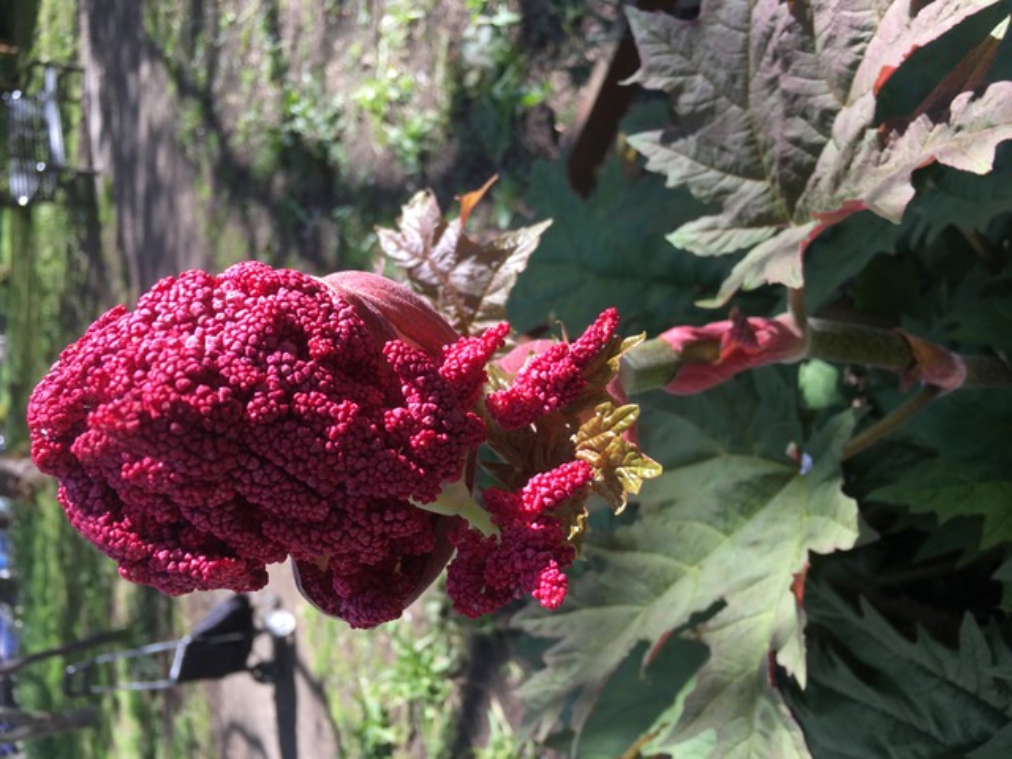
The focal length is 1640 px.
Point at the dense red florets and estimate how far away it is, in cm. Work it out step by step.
Position in the image: (256, 438)
Edge pixels: (29, 415), (465, 457)
Span in the image = √((465 − 29)² + (457 − 415)²) = 438 px
Actual span ≈ 15.3 cm
Distance from the camera = focal length × actual span ÷ span in the image = 1640 × 15.3 ÷ 438 = 57.3 cm
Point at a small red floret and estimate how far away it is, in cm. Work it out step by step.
Position in the image: (517, 546)
Edge pixels: (462, 612), (585, 464)
Span in the image = √((585 − 462)² + (612 − 464)²) = 192 px
Actual span ≈ 6.9 cm
Distance from the camera = focal length × actual span ÷ span in the image = 1640 × 6.9 ÷ 192 = 58.9 cm
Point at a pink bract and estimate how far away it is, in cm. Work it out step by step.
Position in the image: (732, 350)
Edge pixels: (664, 386), (800, 332)
Span in the image = √((800 − 664)² + (386 − 332)²) = 146 px
Actual span ≈ 6.4 cm
Distance from the camera = focal length × actual span ÷ span in the image = 1640 × 6.4 ÷ 146 = 71.9 cm
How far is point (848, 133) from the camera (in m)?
0.681
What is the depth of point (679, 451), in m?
0.807
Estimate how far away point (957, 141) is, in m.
0.624
